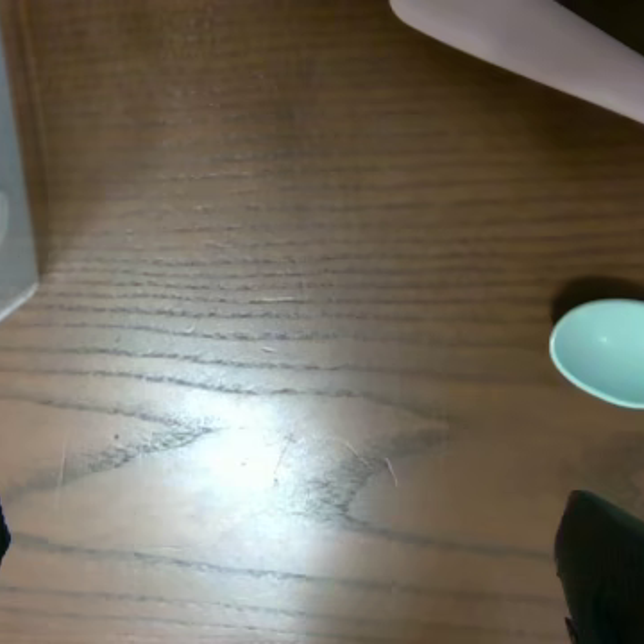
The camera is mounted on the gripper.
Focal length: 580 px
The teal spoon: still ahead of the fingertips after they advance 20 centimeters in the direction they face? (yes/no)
no
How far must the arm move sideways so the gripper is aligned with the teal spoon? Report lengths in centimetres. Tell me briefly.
11.1 centimeters right, roughly.
